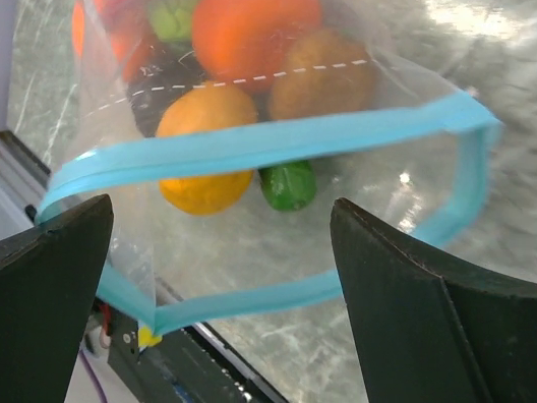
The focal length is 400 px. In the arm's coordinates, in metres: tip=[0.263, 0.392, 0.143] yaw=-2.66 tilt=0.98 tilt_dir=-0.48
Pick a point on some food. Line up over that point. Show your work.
Food: pixel (322, 82)
Spot straight below the gripper: (360, 168)
Offset right in the picture ≈ -0.001 m
Offset up in the picture ≈ 0.049 m
Picture right, in the arm's axes = (cos(yaw), sin(yaw)) = (cos(-2.66), sin(-2.66)) = (-0.886, -0.463)
Picture up, in the arm's axes = (-sin(yaw), cos(yaw)) = (0.463, -0.886)
Move = offset right × picture right + offset up × picture up = -0.001 × (-0.886, -0.463) + 0.049 × (0.463, -0.886) = (0.024, -0.043) m
New position = tip + move = (0.263, 0.392) + (0.024, -0.043) = (0.287, 0.349) m
Length of the move = √(0.024² + (-0.043)²) = 0.049 m
Lined up before moving (within 0.02 m)? 0.049 ≥ 0.02, so no
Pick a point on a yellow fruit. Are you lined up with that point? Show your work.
Yellow fruit: pixel (205, 197)
Spot straight below the gripper: (360, 168)
Offset right in the picture ≈ -0.060 m
Offset up in the picture ≈ -0.015 m
Picture right, in the arm's axes = (cos(yaw), sin(yaw)) = (cos(-2.66), sin(-2.66)) = (-0.886, -0.463)
Picture up, in the arm's axes = (-sin(yaw), cos(yaw)) = (0.463, -0.886)
Move = offset right × picture right + offset up × picture up = -0.060 × (-0.886, -0.463) + (-0.015) × (0.463, -0.886) = (0.046, 0.041) m
New position = tip + move = (0.263, 0.392) + (0.046, 0.041) = (0.309, 0.433) m
Length of the move = √(0.046² + 0.041²) = 0.062 m
Lined up (within 0.02 m)? 0.062 ≥ 0.02, so no
